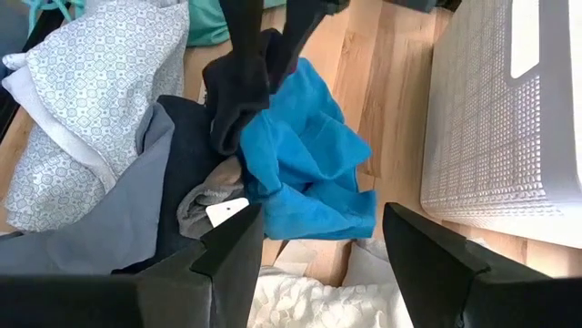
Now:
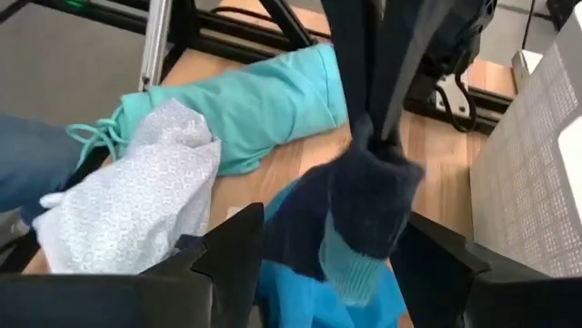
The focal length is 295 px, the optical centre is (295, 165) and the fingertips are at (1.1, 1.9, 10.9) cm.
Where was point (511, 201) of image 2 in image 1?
[463, 68]
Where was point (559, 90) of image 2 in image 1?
out of view
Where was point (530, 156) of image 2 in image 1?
[485, 24]
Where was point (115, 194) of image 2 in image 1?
[85, 53]
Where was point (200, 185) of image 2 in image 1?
[172, 48]
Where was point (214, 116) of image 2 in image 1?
out of view
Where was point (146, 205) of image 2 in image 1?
[120, 64]
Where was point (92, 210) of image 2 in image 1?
[64, 69]
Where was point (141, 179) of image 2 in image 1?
[109, 37]
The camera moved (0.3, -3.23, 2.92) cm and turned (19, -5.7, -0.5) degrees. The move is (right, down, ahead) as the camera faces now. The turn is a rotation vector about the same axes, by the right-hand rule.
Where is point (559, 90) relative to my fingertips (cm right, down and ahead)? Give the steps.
In image 1: out of view, so can't triangulate
Estimated depth ≈ 23.5 cm
Right of the camera ≈ 21.4 cm
Down from the camera ≈ -6.1 cm
From the fingertips = (right, down, depth) − fingertips = (21.4, -6.1, 23.5) − (1.1, 1.9, 10.9) = (20.3, -8.0, 12.6) cm
Is that point where the fingertips would close? no
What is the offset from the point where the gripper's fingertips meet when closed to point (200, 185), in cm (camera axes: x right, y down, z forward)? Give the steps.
In image 1: (172, 48)
Lens distortion: small
Without the rotation = (172, 48) rotated by (-19, 5.7, 0.5) degrees = (213, 153)
Shift in y = 153 − 185 = -32 px
Pixels from centre = 153 − 165 = -12 px
Depth = (focal length × move down − pixels from centre × move ahead) / shift = (295 × (-3.23) − (-12) × 2.92) / (-32) = (-952.85 − (-35.04)) / (-32) = -917.81 / (-32) = 28.7 cm
Right of the camera = (x − centre x) × depth / focal length = (200 − 295) × 28.7 / 295 = -9.2 cm
Down from the camera = (y − centre y) × depth / focal length = (185 − 165) × 28.7 / 295 = 1.9 cm
From the fingertips = (right, down, depth) − fingertips = (-9.2, 1.9, 28.7) − (1.1, 1.9, 10.9) = (-10.3, 0.0, 17.8) cm
Is that point where the fingertips would close? no
